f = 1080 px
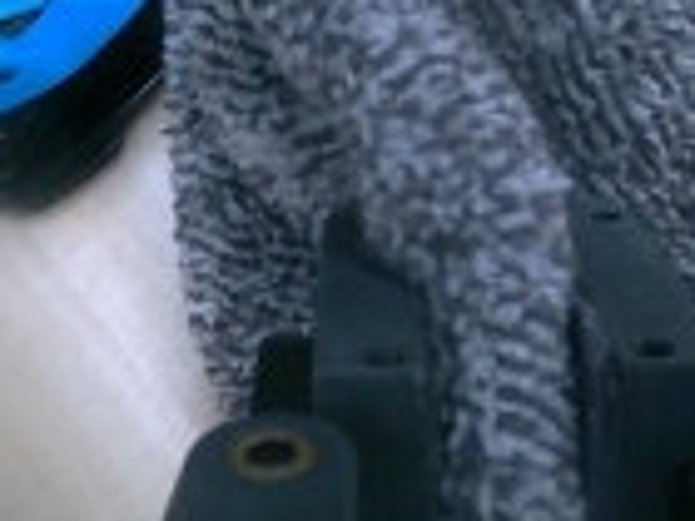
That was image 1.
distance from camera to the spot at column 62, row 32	0.14 m.
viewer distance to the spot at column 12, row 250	0.14 m.
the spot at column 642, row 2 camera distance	0.10 m.
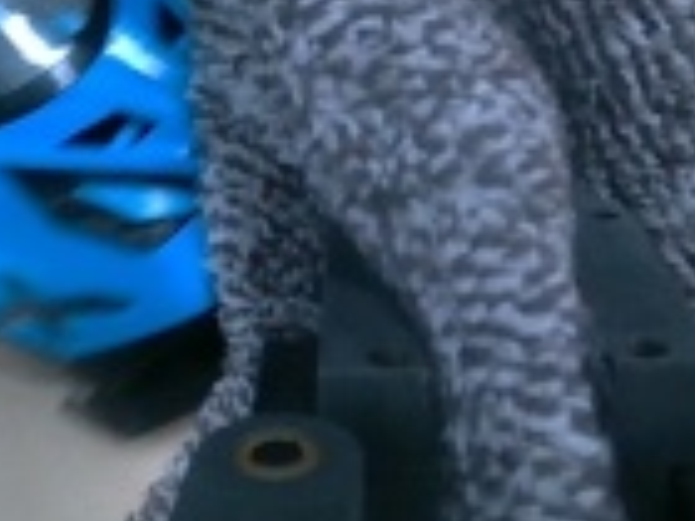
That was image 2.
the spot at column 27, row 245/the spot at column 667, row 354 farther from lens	The spot at column 27, row 245.
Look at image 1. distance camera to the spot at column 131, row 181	0.15 m.
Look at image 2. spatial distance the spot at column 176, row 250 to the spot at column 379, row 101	0.02 m.
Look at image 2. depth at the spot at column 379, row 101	0.08 m.
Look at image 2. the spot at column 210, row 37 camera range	0.09 m.
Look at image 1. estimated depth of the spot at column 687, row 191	0.11 m.
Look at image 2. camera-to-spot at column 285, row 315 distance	0.10 m.
